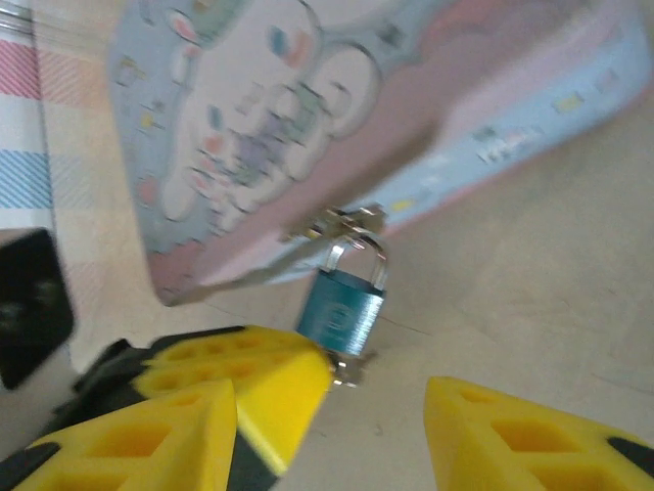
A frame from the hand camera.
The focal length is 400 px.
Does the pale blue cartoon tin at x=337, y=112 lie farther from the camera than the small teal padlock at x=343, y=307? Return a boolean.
False

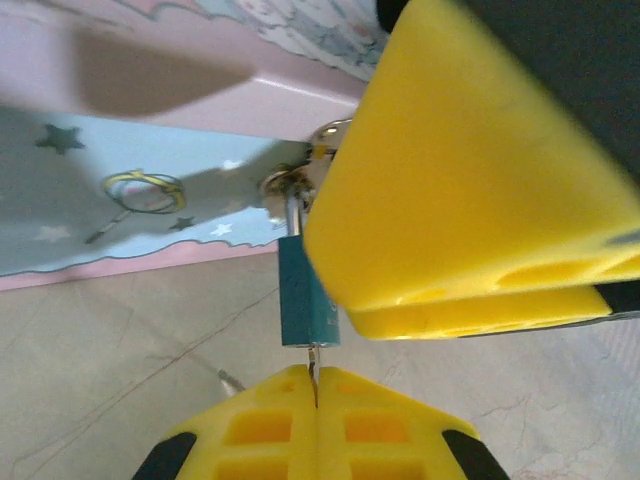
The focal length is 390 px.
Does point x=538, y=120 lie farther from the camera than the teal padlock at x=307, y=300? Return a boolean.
False

